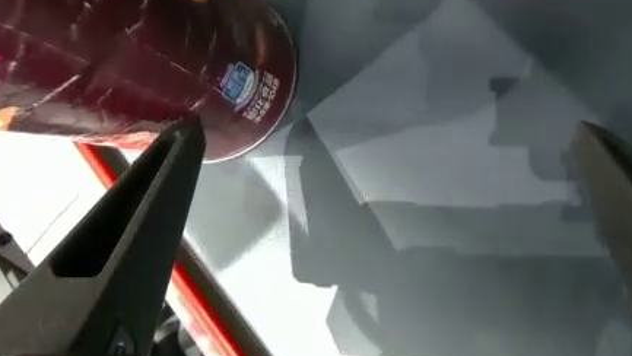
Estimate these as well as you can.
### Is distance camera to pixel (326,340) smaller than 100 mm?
no

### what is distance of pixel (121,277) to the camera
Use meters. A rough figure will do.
about 0.08 m

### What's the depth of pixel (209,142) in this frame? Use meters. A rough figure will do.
about 0.15 m

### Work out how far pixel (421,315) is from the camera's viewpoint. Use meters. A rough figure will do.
about 0.17 m

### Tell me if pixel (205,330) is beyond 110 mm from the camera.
yes

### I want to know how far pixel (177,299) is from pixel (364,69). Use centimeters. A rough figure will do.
about 11 cm

